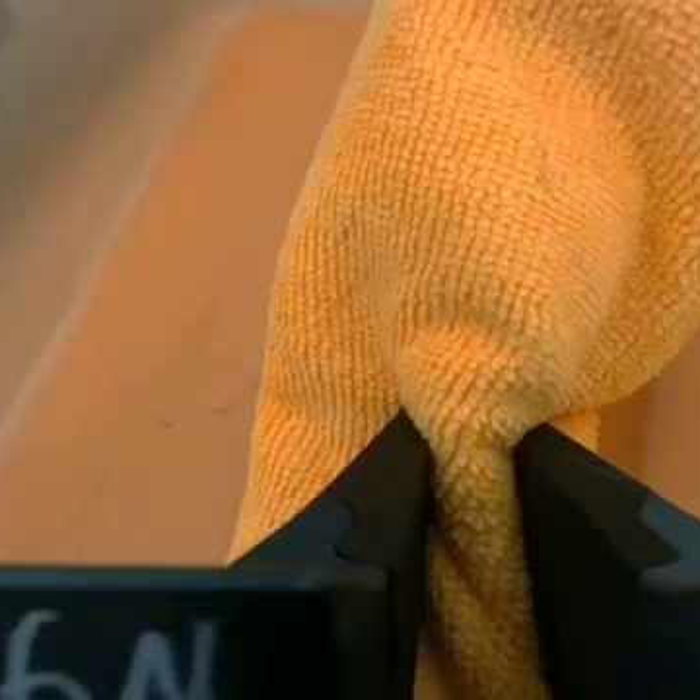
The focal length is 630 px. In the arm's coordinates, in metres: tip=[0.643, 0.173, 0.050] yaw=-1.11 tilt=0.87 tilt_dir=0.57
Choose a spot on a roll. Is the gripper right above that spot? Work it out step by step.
Roll: pixel (461, 457)
Spot straight below the gripper: (460, 458)
Error right in the image ≈ 0.000 m
Error up in the image ≈ -0.006 m
Image right, in the arm's axes = (cos(yaw), sin(yaw)) = (cos(-1.11), sin(-1.11)) = (0.445, -0.896)
Image up, in the arm's axes = (-sin(yaw), cos(yaw)) = (0.896, 0.445)
Move = error right · image right + error up · image up = 0.000 · (0.445, -0.896) + (-0.006) · (0.896, 0.445) = (-0.005, -0.003) m
Target = tip + move = (0.643, 0.173) + (-0.005, -0.003) = (0.638, 0.170) m
Distance to move = √((-0.005)² + (-0.003)²) = 0.006 m
Lined up (within 0.02 m)? 0.006 < 0.02, so yes
